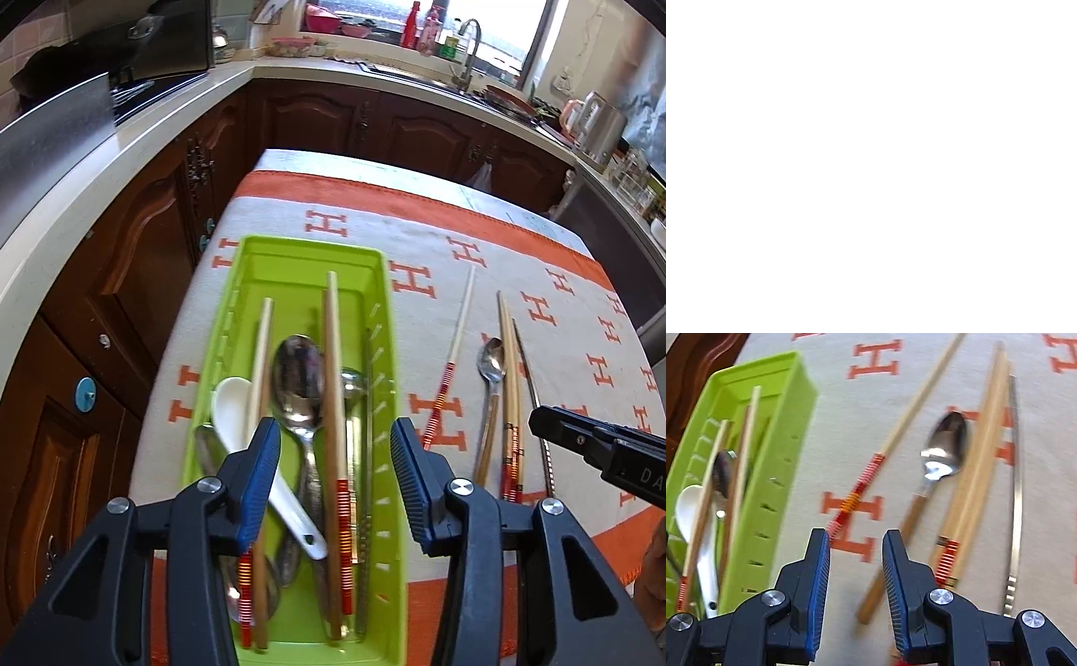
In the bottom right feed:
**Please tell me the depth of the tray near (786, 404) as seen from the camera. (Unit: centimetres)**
21.7 centimetres.

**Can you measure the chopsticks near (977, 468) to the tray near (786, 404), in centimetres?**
14.6 centimetres.

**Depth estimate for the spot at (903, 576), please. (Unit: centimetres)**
9.4 centimetres.

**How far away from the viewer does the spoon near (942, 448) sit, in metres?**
0.195 metres.

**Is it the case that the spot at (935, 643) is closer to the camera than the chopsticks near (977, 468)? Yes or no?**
Yes.

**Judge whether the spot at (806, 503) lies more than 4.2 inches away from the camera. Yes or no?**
Yes.

